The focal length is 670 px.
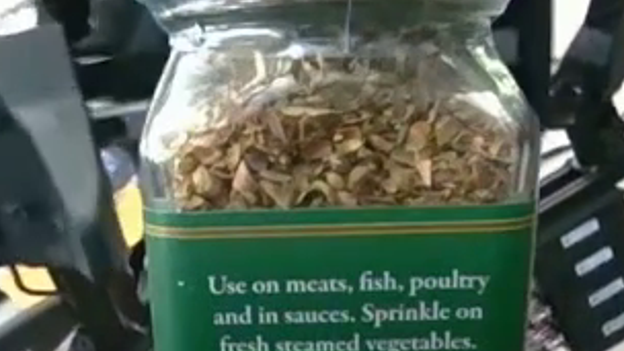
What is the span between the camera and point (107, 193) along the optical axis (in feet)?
0.419

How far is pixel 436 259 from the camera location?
0.071m

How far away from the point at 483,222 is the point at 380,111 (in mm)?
16

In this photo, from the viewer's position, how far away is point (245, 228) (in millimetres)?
71

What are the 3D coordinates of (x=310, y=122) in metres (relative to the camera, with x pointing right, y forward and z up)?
(0.000, 0.071, 0.005)

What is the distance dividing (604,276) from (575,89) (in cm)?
21.5

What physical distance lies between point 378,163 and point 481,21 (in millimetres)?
22

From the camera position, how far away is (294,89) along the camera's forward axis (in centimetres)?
7.2

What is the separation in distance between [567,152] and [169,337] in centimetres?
86.2

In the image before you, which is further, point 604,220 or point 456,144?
point 604,220

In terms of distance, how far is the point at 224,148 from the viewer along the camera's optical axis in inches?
2.80

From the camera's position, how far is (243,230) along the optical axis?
71 millimetres

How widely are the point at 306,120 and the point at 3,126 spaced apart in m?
0.110

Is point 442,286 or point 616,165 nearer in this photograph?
point 442,286

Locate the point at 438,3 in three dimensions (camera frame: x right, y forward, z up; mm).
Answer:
(13, 74, 18)

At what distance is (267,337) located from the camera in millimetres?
71

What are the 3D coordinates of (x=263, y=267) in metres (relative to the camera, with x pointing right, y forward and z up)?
(-0.005, 0.071, -0.010)

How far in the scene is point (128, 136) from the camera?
7.24 inches

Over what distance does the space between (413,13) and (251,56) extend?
0.018 meters

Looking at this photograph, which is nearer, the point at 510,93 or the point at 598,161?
the point at 510,93

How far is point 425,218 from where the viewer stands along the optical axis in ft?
0.234
